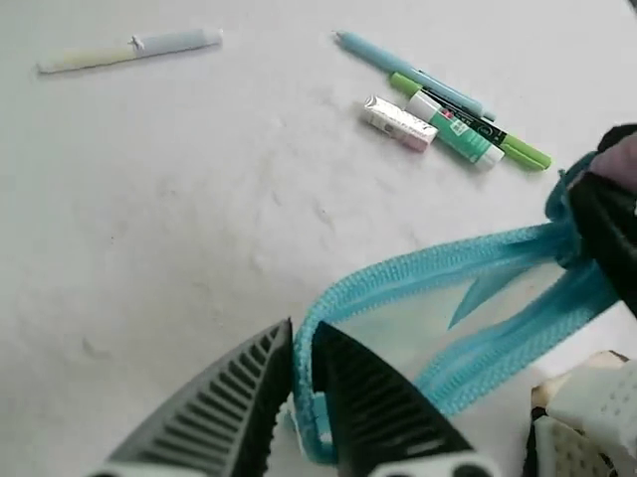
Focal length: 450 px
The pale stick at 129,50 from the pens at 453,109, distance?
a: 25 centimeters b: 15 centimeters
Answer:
a: 25 centimeters
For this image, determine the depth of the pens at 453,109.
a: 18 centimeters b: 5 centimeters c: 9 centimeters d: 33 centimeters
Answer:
d: 33 centimeters
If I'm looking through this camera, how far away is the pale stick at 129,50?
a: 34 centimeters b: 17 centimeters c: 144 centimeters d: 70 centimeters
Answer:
a: 34 centimeters
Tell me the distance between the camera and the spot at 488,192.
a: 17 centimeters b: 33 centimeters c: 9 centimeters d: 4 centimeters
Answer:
b: 33 centimeters
